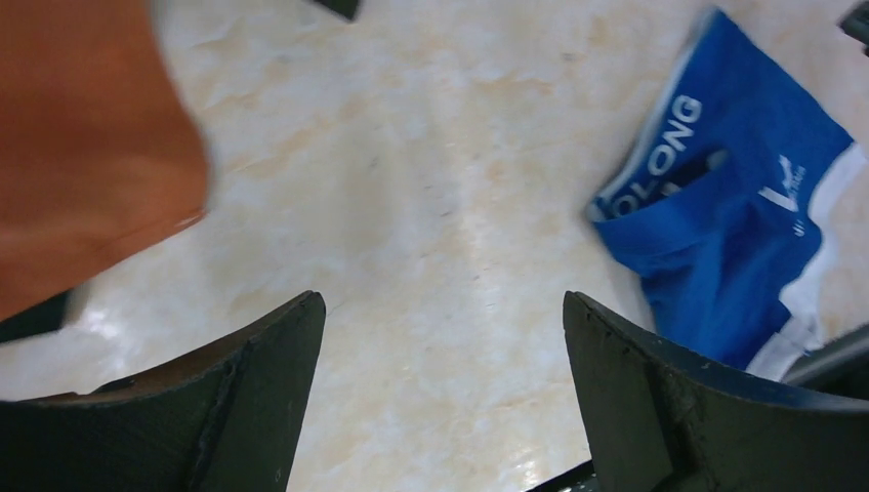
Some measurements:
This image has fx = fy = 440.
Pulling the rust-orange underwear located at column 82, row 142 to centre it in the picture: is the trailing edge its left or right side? Left
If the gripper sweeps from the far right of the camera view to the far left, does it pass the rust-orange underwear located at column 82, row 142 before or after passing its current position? After
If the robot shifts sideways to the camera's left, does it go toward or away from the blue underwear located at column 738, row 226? Away from
